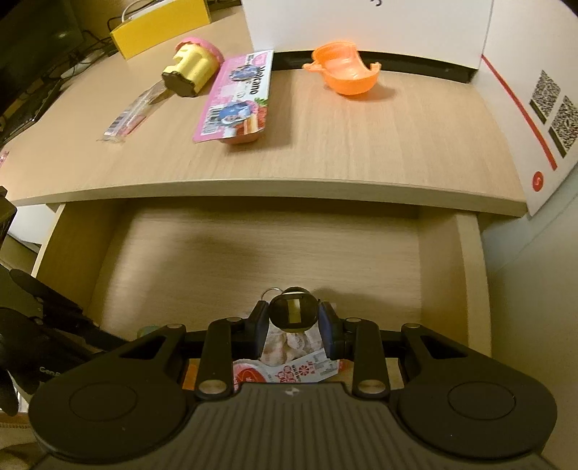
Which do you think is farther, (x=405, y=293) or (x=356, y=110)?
(x=405, y=293)

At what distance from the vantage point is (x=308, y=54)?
0.624 feet

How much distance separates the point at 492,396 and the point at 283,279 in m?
0.215

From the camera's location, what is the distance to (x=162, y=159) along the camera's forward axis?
0.174m

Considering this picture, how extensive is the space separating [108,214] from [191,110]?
0.642 ft

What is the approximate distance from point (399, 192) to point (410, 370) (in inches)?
3.96

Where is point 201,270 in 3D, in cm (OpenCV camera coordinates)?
(-9.5, 2.0, 26.8)

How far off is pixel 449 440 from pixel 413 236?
23.7 cm

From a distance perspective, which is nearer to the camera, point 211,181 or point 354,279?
point 211,181

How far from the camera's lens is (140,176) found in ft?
0.559

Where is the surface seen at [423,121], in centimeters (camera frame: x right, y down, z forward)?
(8.9, -8.8, 15.7)

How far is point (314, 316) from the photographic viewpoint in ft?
0.423

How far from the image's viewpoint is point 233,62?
0.191 meters

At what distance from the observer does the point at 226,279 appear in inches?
10.20

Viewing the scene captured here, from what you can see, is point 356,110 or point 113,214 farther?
point 113,214

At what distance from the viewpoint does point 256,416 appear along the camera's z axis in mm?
48

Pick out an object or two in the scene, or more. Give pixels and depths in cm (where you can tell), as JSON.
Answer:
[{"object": "clear wrapper", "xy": [133, 115]}, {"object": "pink snack pack", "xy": [238, 101]}, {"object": "white packet", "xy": [294, 345]}, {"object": "small black figurine keychain", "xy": [293, 312], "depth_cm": 12.9}, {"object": "yellow box", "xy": [158, 28]}, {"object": "white carton", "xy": [523, 90]}]

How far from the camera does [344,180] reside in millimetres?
144
